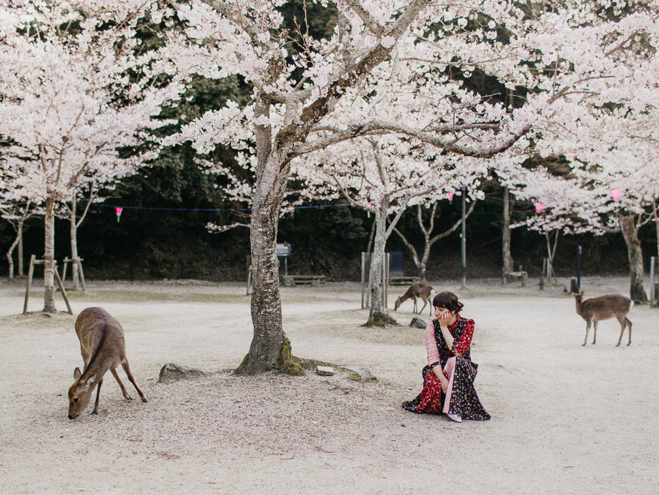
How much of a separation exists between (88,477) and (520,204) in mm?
26424

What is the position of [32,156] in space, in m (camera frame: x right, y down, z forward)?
(-7.95, -2.43, 14.50)

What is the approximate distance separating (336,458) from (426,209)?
78.9 feet

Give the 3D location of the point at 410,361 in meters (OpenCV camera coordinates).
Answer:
(1.06, 1.48, 7.13)

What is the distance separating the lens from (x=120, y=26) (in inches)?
245

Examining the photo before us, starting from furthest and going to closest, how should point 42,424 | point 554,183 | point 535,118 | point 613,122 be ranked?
point 554,183
point 613,122
point 535,118
point 42,424

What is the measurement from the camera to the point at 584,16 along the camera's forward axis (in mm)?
8640

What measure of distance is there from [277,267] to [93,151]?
8.96 metres

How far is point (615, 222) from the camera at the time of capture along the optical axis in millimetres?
17985

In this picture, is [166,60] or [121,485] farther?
[166,60]

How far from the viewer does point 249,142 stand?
20.0 metres

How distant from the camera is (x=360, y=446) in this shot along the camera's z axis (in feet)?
12.3

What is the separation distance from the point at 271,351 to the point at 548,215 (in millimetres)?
19443

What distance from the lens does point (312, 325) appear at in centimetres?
1055

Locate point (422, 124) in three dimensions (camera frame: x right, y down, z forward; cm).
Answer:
(170, -226, 1003)

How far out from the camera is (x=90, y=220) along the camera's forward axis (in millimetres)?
23583

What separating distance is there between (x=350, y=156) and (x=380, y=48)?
6.91 metres

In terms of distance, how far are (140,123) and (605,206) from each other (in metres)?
14.9

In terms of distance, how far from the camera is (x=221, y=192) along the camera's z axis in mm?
23097

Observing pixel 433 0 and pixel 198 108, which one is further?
pixel 198 108

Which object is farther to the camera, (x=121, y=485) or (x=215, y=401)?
(x=215, y=401)

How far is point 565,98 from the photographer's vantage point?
649 cm

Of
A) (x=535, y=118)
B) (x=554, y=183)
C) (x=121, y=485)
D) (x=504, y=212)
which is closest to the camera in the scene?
(x=121, y=485)
